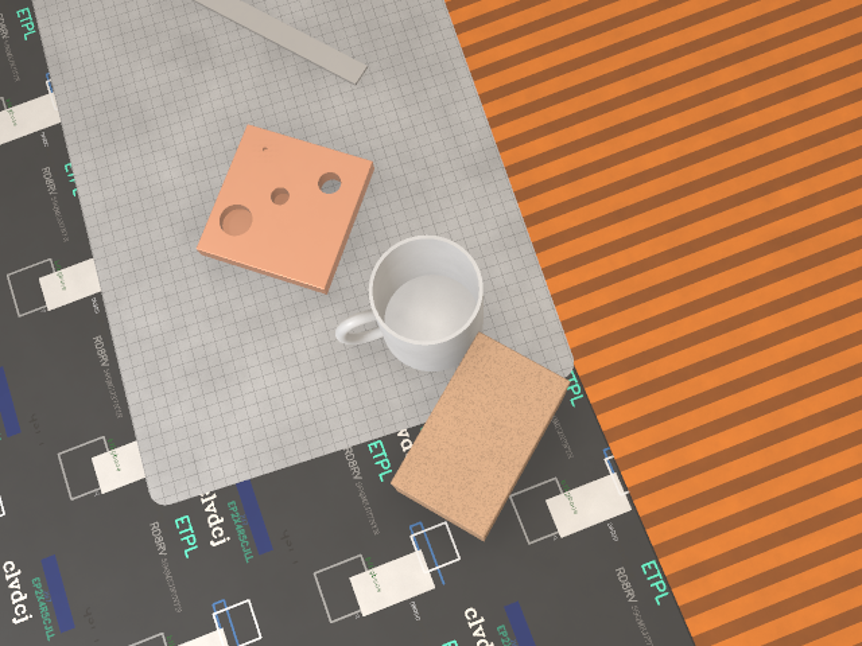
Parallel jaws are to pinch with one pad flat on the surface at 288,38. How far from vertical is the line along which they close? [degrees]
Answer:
1
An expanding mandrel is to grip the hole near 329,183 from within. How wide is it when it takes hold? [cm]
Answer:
2.1
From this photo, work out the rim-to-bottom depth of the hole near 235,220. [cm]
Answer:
1.2
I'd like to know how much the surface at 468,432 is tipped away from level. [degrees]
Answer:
0
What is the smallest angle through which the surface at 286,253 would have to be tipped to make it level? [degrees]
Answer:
0
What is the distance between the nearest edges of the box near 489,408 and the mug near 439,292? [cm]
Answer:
0.5
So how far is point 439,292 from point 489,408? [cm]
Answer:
14.3
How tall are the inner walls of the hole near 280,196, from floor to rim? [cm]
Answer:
1.5
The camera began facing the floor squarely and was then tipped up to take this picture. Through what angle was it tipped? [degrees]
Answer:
15
